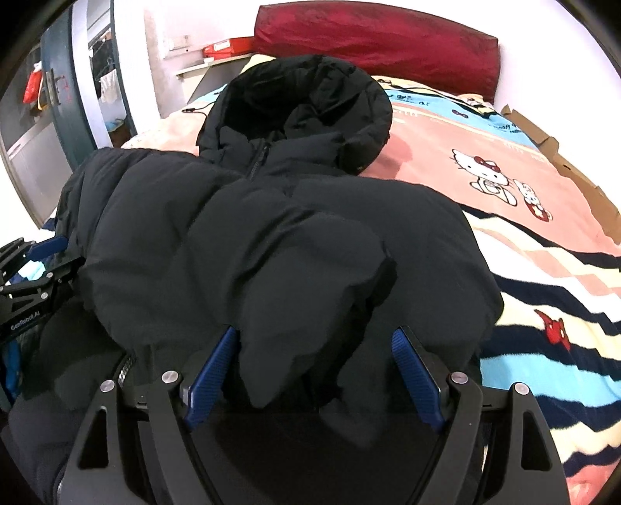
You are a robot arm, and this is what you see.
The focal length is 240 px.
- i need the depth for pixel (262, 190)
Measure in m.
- Around 0.140 m.
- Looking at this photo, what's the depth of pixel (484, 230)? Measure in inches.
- Around 9.7 in.
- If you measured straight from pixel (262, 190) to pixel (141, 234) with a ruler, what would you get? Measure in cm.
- Around 8.5 cm.
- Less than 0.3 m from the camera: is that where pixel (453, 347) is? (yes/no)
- Yes.
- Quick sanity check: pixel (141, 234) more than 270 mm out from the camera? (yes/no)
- No.
